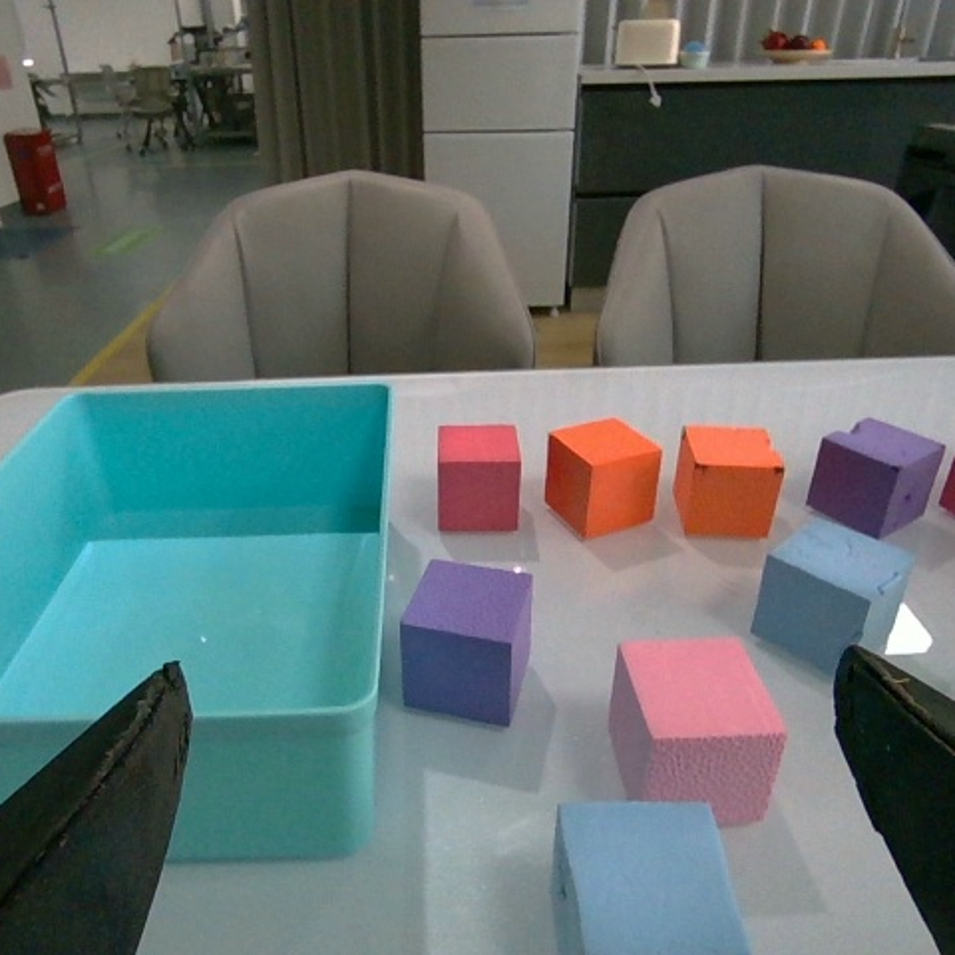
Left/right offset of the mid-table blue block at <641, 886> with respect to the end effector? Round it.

Right by 7 centimeters

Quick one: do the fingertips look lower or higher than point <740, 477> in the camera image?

Lower

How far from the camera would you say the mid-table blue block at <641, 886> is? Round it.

About 28 centimeters

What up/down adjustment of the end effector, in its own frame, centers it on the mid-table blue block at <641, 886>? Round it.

Down by 19 centimeters

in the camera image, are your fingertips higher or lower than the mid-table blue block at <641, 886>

Higher

